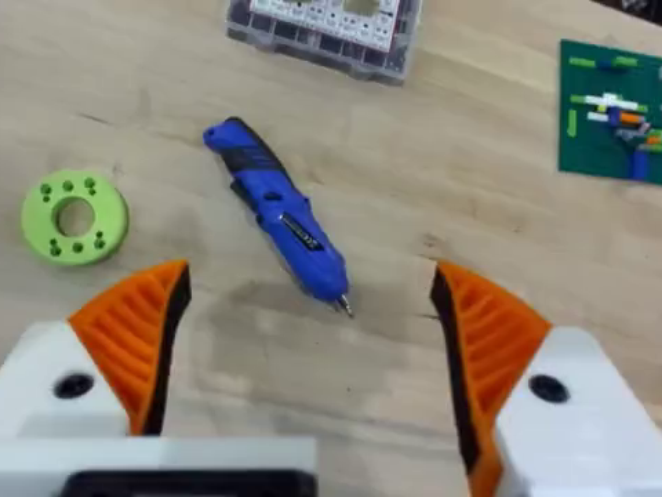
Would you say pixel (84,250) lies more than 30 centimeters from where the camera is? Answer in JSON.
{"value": true}
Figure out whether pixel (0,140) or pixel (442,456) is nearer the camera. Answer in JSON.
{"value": "pixel (0,140)"}
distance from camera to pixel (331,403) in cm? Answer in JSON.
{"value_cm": 50.0}
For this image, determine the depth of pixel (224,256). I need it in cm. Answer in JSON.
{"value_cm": 49.0}
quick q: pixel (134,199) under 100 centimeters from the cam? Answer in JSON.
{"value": true}
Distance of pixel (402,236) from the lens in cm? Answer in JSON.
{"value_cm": 53.5}
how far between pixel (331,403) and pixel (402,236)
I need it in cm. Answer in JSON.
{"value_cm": 18.4}
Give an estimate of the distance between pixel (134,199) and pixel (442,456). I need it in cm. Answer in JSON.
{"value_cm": 39.9}
